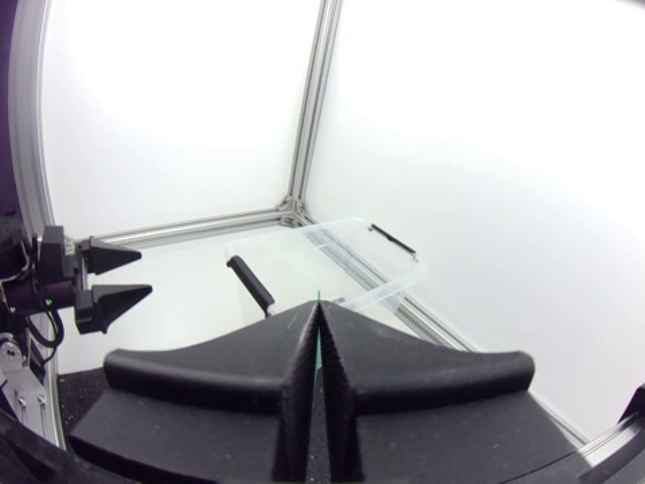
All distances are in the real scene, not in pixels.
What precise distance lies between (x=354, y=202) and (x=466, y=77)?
409 millimetres

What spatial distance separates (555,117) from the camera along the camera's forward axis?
34.6 centimetres

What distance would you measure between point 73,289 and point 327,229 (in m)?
0.42

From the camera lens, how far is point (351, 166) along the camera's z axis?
2.442 ft

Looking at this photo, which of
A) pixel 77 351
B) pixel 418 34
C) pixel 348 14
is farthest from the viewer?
pixel 348 14

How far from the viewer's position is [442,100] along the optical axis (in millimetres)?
508

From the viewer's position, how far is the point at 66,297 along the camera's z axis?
25.1 cm

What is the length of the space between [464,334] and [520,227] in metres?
0.25

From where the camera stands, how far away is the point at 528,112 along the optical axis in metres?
0.38

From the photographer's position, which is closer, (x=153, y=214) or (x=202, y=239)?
(x=153, y=214)

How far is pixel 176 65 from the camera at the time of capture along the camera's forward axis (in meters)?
0.54

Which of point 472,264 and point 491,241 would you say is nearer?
point 491,241

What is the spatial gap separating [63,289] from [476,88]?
0.68m

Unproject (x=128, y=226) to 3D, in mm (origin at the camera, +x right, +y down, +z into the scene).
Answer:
(-491, -34, 663)

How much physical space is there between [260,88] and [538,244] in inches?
27.78

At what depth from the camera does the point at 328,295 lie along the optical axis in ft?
2.16

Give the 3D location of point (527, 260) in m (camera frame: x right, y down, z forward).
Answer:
(0.349, 0.035, 0.437)

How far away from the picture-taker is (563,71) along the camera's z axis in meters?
0.31

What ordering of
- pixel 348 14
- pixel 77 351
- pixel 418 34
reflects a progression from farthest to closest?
pixel 348 14, pixel 418 34, pixel 77 351

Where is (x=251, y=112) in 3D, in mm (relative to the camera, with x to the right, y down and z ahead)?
(-181, -329, 716)

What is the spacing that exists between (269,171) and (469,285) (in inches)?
23.70

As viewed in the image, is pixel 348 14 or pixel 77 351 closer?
pixel 77 351

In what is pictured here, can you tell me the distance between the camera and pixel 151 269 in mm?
618
